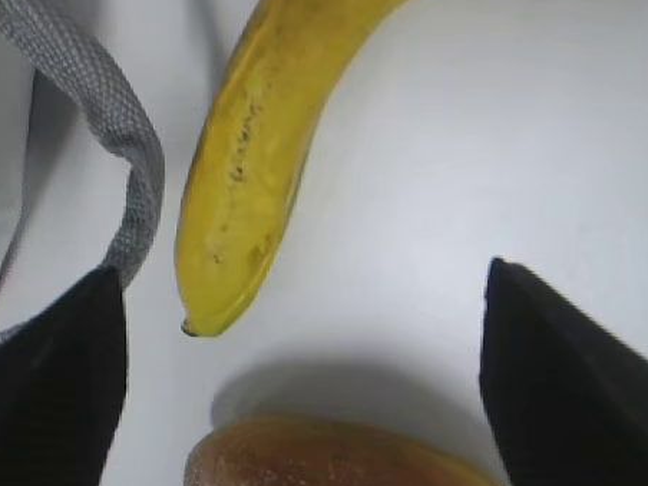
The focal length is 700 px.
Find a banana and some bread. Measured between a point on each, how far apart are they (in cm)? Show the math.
Banana: pixel (320, 68), depth ≈ 20.8 cm
Bread: pixel (350, 482), depth ≈ 22.5 cm
Offset in the image plane ≈ 13.0 cm
Depth offset = 22.5 - 20.8 = 1.7 cm
Straight-line distance = √(offset in the image plane² + depth offset²) = √(13.0² + 1.7²) = 13.1 cm
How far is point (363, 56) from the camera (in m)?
0.237
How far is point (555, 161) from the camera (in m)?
0.229
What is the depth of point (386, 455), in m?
0.238
